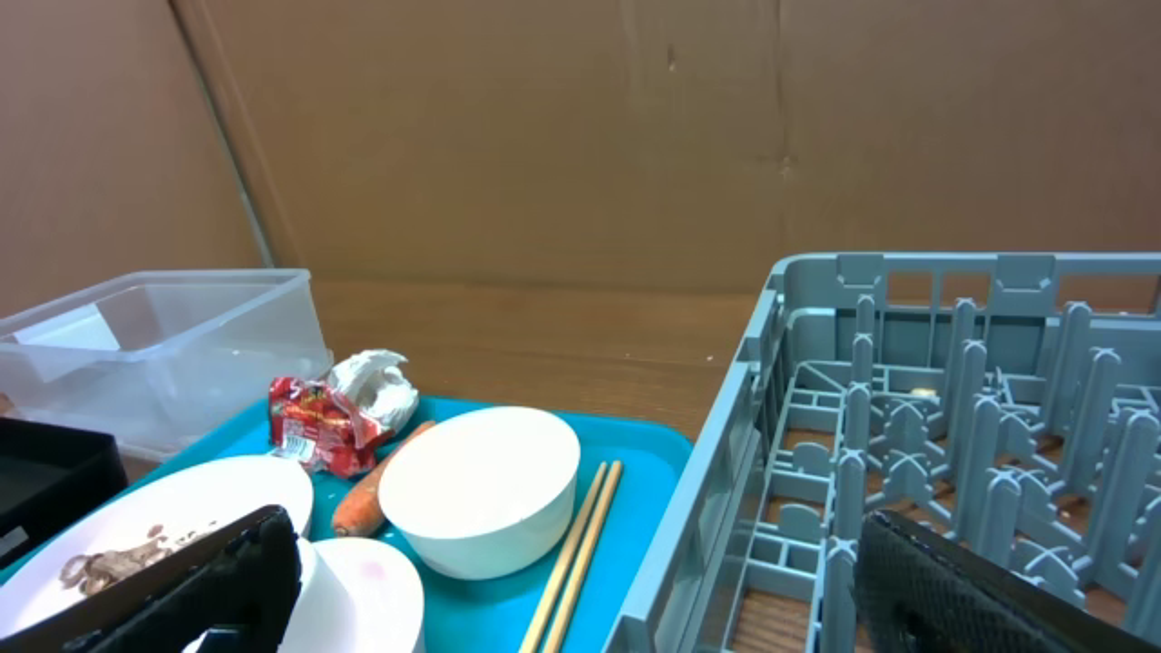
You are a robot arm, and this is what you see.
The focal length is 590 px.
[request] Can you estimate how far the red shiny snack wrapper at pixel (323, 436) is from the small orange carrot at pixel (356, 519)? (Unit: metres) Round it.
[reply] 0.12 m
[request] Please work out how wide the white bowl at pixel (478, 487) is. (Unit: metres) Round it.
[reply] 0.11 m
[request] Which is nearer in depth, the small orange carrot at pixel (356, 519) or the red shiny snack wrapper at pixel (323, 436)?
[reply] The small orange carrot
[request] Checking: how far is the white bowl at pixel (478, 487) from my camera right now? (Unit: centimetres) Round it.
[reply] 35 cm
